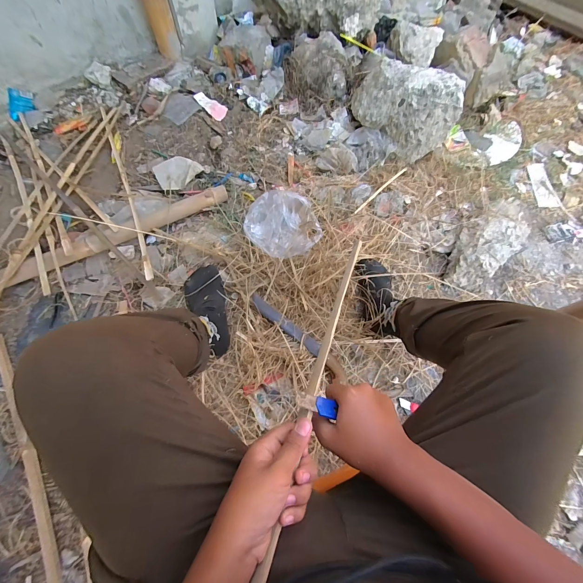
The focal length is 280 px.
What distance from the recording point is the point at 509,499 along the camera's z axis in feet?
1.03

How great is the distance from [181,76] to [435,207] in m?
1.07

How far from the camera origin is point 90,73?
1.01m

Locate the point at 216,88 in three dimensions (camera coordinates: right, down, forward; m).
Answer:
(-0.284, -0.771, 1.062)

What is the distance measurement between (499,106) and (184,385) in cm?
141.2

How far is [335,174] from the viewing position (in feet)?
3.12

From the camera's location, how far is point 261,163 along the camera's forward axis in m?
0.95

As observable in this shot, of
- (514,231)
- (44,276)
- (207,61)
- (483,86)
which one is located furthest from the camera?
(207,61)

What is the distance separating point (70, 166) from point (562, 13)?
205.2cm

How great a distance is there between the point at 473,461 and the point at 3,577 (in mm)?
878

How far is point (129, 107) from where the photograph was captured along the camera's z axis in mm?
1006

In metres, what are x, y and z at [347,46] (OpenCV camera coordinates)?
(0.206, -0.907, 1.035)

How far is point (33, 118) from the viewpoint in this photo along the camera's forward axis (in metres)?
0.99

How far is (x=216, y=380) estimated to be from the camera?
68.3 centimetres

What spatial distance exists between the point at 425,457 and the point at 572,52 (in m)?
1.81

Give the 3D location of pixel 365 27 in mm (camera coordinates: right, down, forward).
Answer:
(268, -952, 1008)

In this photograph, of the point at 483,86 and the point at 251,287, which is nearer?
the point at 251,287

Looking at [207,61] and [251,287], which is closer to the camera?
[251,287]

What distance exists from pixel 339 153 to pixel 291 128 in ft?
0.72

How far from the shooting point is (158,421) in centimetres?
29.2

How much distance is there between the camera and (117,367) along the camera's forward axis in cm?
28.0

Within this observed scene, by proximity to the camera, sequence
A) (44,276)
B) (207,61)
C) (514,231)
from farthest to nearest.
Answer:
(207,61)
(514,231)
(44,276)

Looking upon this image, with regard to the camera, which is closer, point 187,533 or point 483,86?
point 187,533
